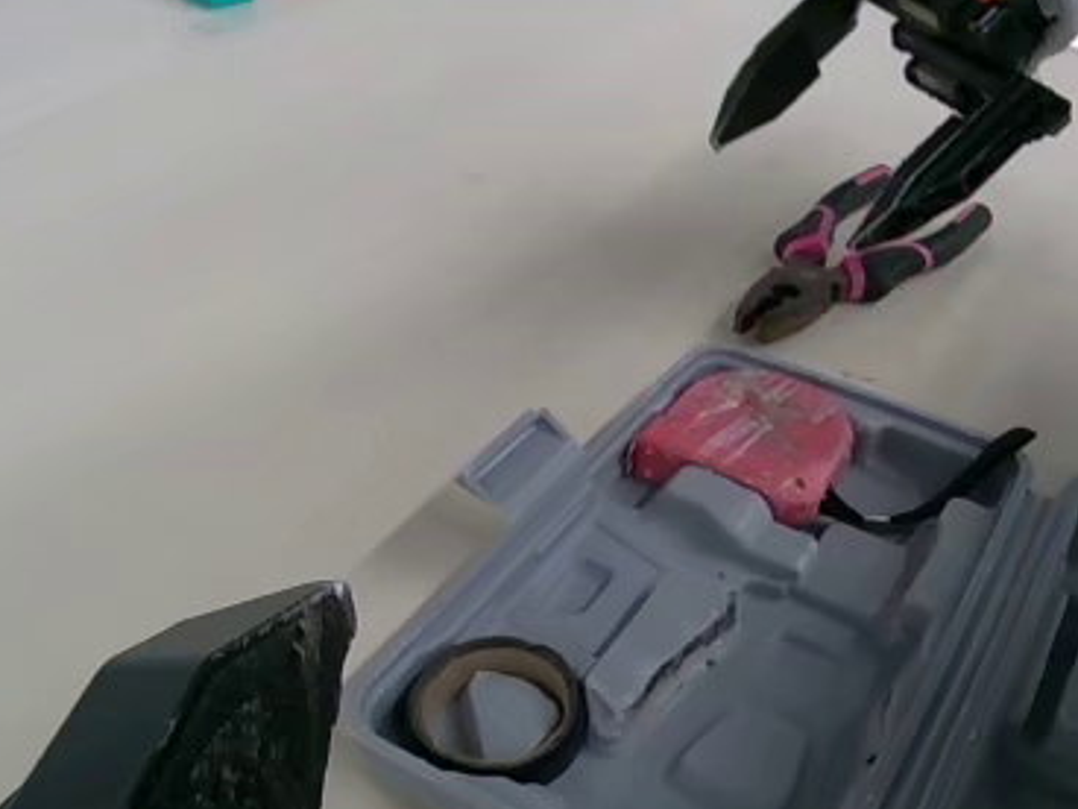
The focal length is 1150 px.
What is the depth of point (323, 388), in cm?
39.1
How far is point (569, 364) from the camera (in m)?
0.409
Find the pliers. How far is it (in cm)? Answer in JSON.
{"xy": [798, 288], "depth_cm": 44.0}
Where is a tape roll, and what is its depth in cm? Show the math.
Location: (519, 660)
Endpoints: (406, 695), (586, 720)
Apparent size = √((586 - 406)² + (720 - 695)²) = 182 px
Physical size ≈ 4.5 cm
Depth = focal length × physical size / apparent size = 1150 × 4.5 / 182 = 28.4 cm
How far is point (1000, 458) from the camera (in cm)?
35.3
